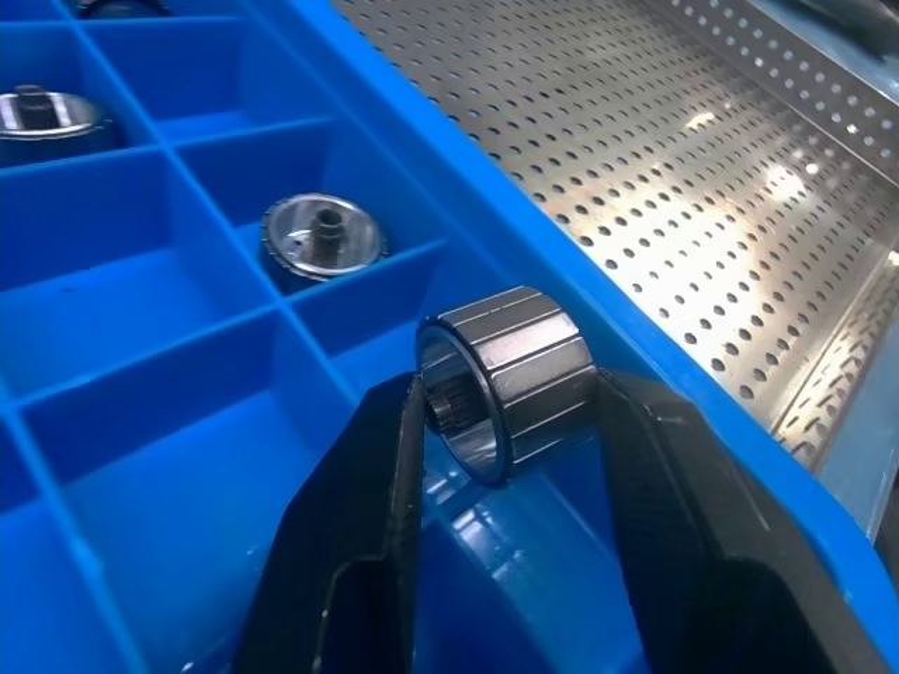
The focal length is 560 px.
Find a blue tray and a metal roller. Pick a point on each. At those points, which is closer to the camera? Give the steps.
Blue tray: pixel (176, 393), depth ≈ 12.2 cm
Metal roller: pixel (507, 368), depth ≈ 8.9 cm
Compare the depths: 8.9 < 12.2
Answer: metal roller
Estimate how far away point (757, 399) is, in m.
0.231
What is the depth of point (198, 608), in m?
0.116
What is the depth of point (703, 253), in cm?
27.8
